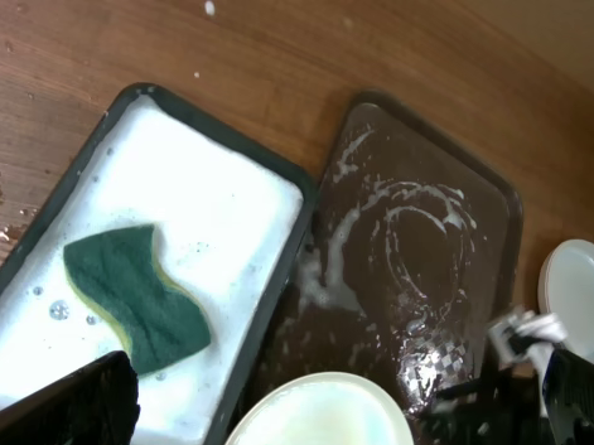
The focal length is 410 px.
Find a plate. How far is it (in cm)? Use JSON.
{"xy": [331, 414], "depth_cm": 36.5}
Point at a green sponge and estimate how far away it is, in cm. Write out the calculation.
Pixel: (120, 281)
Edges: (100, 233), (172, 362)
Span in pixels = sqrt((172 - 100)^2 + (362 - 233)^2) = 148 px
True span ≈ 10.9 cm
Distance from the camera = focal length * true span / span in pixels = 410 * 10.9 / 148 = 30.2 cm
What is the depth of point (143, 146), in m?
0.345
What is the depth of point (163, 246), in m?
0.339
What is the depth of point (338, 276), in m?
0.419
